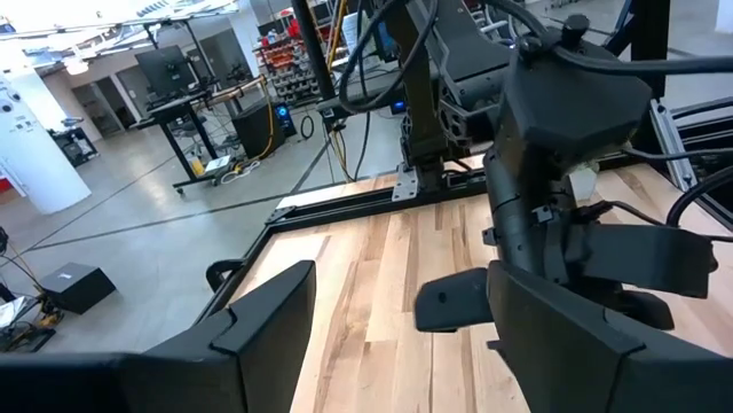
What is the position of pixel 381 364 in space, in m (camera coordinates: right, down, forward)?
(0.014, 0.180, 0.434)

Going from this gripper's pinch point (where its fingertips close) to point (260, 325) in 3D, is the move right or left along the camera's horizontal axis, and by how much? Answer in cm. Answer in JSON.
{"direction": "left", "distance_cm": 3.0}

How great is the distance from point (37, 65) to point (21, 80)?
0.887 feet

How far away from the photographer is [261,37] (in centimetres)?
534.4

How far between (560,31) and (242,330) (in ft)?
0.74

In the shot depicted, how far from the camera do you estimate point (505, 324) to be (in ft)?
0.31

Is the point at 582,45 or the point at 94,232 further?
the point at 94,232

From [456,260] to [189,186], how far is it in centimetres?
460.0

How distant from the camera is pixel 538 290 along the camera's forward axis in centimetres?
8.3

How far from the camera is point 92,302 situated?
8.860 ft

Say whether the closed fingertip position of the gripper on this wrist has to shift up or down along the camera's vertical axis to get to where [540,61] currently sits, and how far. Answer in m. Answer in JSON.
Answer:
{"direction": "up", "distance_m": 0.099}

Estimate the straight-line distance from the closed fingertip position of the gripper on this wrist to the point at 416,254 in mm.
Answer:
498

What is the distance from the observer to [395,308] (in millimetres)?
507

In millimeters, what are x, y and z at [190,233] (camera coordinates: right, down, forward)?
(-1599, 209, 3301)

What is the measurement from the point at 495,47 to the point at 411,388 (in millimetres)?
341

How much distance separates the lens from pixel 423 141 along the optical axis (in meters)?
0.65

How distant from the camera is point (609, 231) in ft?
0.67

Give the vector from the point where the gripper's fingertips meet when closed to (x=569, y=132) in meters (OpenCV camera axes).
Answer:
(0.087, -0.057, 0.070)

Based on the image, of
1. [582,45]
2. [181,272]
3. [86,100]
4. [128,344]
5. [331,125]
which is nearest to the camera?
[582,45]

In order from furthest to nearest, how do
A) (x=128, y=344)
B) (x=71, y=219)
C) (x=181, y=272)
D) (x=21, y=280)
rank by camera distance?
(x=71, y=219), (x=21, y=280), (x=181, y=272), (x=128, y=344)

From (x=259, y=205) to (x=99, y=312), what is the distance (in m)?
1.43

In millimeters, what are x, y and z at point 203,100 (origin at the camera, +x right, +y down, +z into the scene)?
(-1982, -1304, 4397)

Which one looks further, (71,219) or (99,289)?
(71,219)

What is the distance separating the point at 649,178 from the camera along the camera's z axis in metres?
0.58

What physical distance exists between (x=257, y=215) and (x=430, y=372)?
301.5cm

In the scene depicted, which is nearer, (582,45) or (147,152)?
(582,45)

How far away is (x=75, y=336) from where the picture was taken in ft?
7.83
